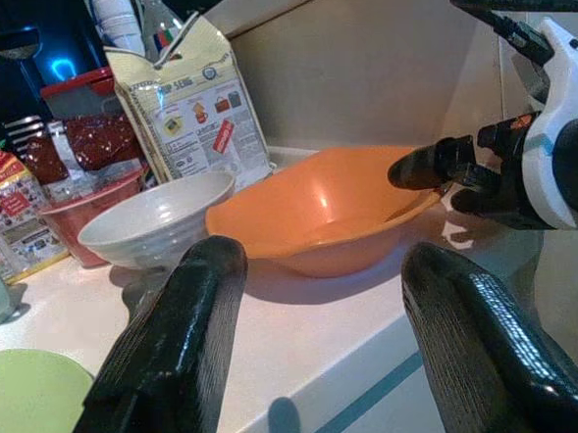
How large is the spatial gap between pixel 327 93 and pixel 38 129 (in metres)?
0.416

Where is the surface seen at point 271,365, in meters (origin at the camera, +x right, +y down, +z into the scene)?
(-0.010, 0.088, 0.233)

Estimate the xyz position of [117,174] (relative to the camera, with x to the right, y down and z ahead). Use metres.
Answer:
(-0.228, -0.055, 0.532)

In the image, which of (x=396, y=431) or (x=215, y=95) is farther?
(x=215, y=95)

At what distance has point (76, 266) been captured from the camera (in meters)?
0.487

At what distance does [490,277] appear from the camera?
2.92 inches

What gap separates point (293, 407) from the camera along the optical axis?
21.3 cm

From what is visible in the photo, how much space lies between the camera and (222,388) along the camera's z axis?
8.2 centimetres

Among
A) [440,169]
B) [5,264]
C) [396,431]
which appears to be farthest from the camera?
[5,264]

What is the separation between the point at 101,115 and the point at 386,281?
17.80 inches

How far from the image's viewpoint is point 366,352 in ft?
0.763

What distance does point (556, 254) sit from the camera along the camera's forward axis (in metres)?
0.319

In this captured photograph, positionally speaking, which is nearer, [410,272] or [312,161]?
[410,272]

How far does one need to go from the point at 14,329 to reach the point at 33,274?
13.9 centimetres

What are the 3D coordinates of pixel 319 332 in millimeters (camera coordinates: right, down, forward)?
(19, 73, 248)

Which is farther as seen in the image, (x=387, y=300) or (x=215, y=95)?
(x=215, y=95)

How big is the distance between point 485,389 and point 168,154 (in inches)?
18.44

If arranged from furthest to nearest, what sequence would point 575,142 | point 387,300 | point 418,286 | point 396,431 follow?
1. point 396,431
2. point 387,300
3. point 575,142
4. point 418,286

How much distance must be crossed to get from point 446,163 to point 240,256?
0.528 ft

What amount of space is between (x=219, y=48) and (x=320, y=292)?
14.42 inches

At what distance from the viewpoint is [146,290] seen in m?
0.342

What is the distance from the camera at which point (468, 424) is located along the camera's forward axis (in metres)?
0.070

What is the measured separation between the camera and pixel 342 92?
0.425 meters
